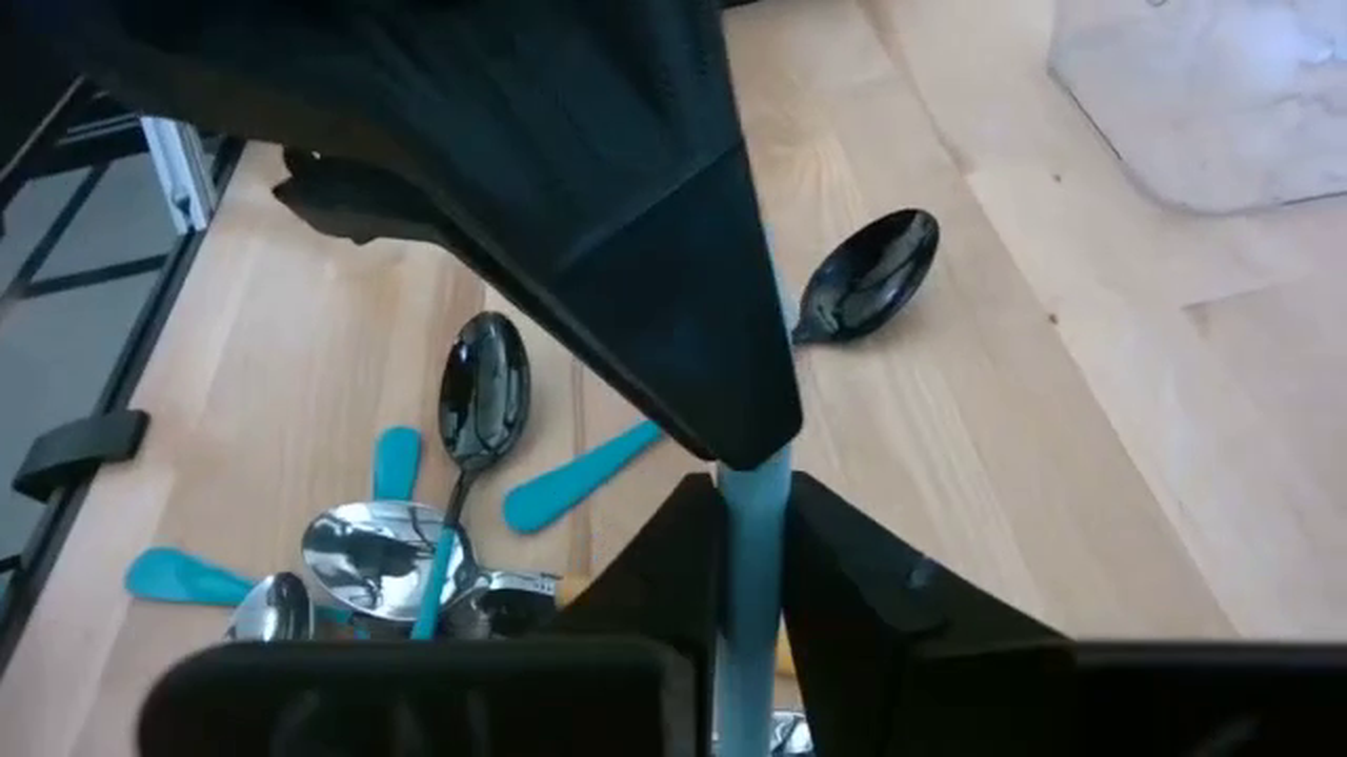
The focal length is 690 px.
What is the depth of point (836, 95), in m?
0.364
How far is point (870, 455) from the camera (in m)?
0.243
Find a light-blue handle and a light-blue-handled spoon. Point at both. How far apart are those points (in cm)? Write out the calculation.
Light-blue handle: at (539, 501), depth ≈ 25.4 cm
Light-blue-handled spoon: at (863, 284), depth ≈ 26.6 cm
Offset in the image plane ≈ 14.9 cm
Depth offset = 26.6 - 25.4 = 1.2 cm
Straight-line distance = sqrt(offset in the image plane^2 + depth offset^2) = sqrt(14.9^2 + 1.2^2) = 14.9 cm
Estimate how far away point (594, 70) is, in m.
0.073
